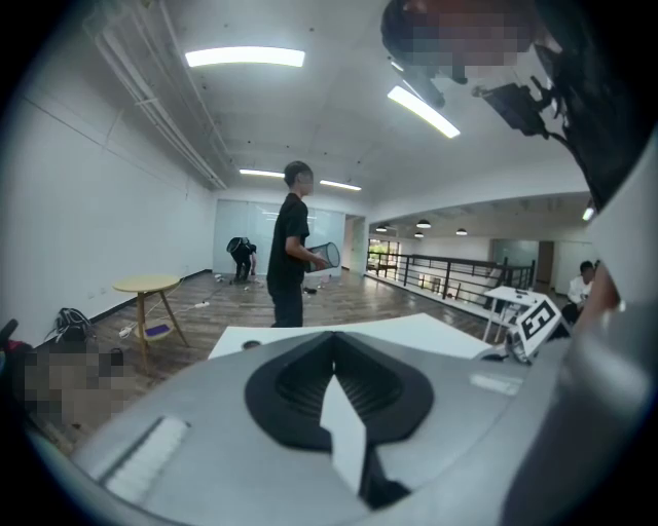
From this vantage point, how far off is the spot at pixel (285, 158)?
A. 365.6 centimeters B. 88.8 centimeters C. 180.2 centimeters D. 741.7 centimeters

A

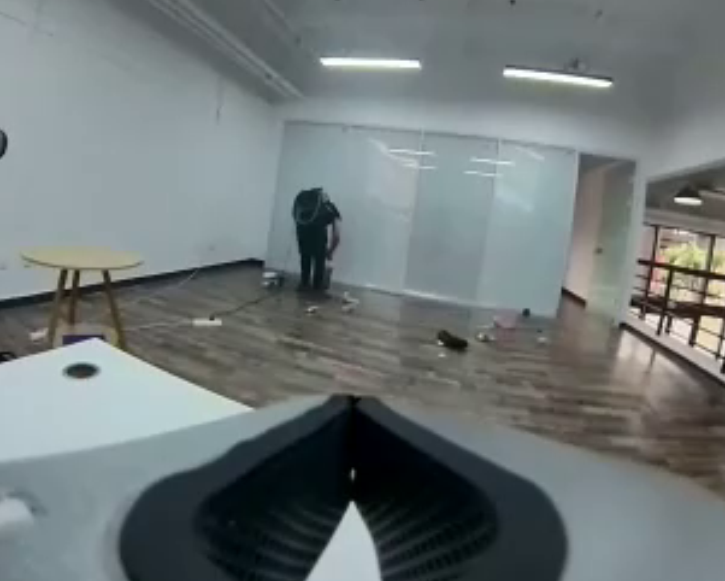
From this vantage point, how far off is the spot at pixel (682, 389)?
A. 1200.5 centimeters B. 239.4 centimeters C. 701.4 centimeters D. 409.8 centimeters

B

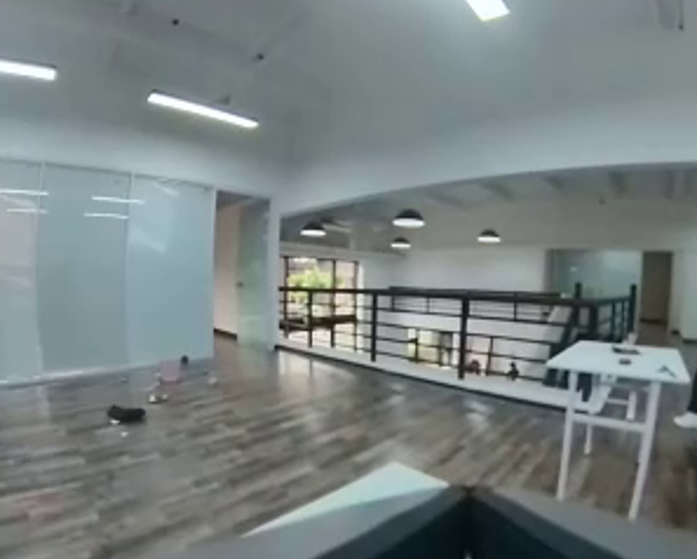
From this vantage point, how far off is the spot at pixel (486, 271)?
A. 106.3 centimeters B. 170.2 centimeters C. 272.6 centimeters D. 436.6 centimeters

D

